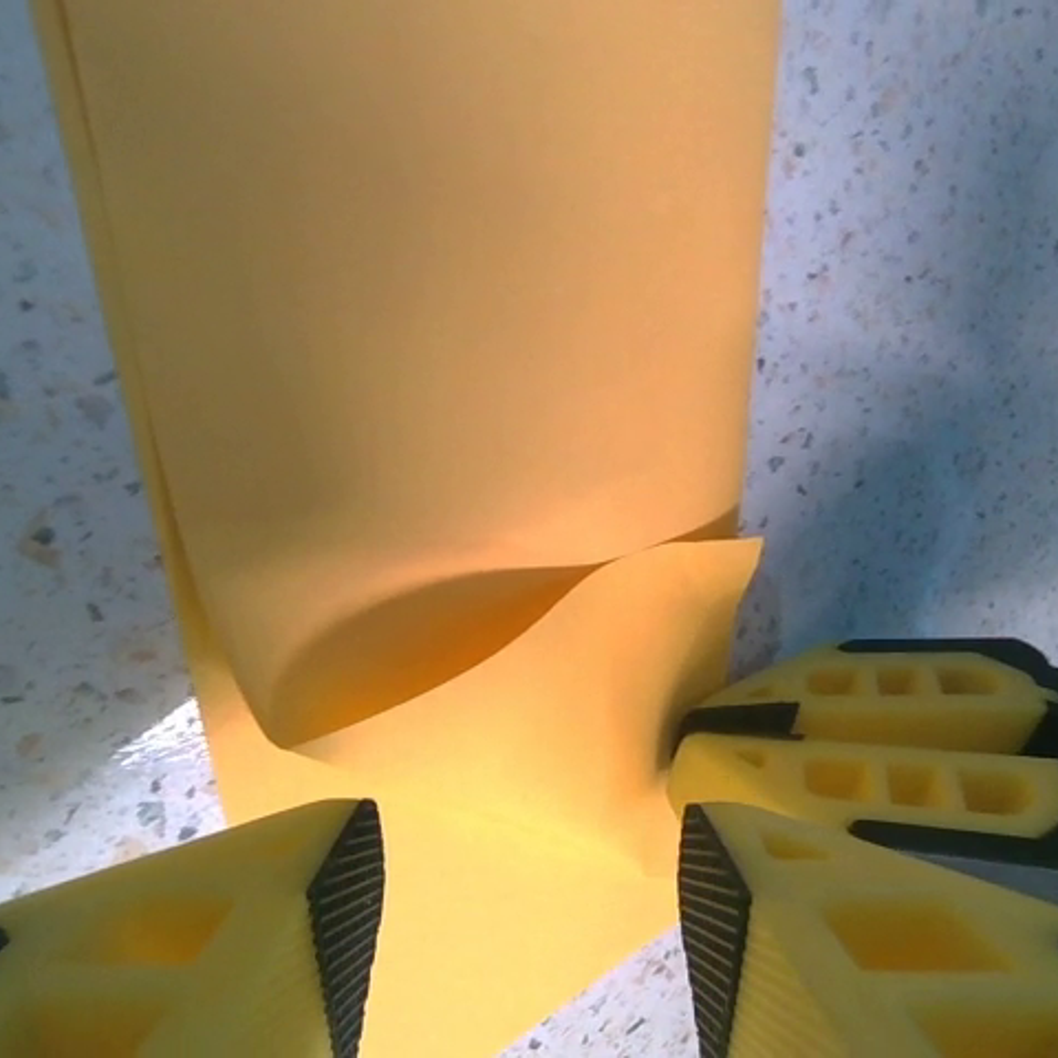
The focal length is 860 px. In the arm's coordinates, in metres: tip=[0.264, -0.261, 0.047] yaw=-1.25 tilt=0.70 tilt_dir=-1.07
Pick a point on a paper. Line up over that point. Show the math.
Paper: at (426, 252)
Where the gripper would land: (363, 702)
Error right in the image: about 0.014 m
Error up in the image: about 0.060 m
Image right, in the arm's axes = (cos(yaw), sin(yaw)) = (cos(-1.25), sin(-1.25)) = (0.315, -0.949)
Image up, in the arm's axes = (-sin(yaw), cos(yaw)) = (0.949, 0.315)
Move = error right * image right + error up * image up = 0.014 * (0.315, -0.949) + 0.060 * (0.949, 0.315) = (0.061, 0.006) m
Goal = tip + move = (0.264, -0.261) + (0.061, 0.006) = (0.325, -0.255) m
Length of the move = sqrt(0.061^2 + 0.006^2) = 0.061 m
Lined up to begin with (within 0.02 m)? 0.061 >= 0.02, so no
